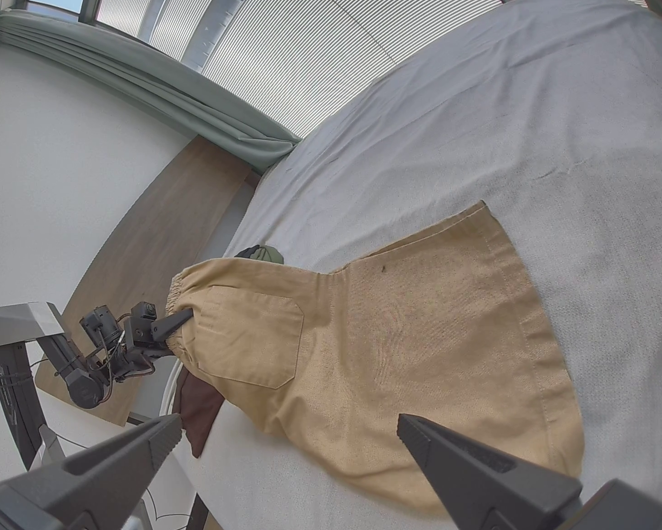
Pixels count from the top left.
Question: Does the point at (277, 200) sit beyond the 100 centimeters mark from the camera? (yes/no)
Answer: No.

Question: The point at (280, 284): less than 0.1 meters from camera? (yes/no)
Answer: No.

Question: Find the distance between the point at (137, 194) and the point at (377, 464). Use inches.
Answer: The distance is about 50.9 inches.

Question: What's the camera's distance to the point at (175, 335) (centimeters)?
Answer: The camera is 26.0 centimeters from the point at (175, 335).

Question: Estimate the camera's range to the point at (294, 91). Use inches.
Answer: It's roughly 42.0 inches from the lens.

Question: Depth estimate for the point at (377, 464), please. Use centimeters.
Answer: 16.2 centimeters, roughly.

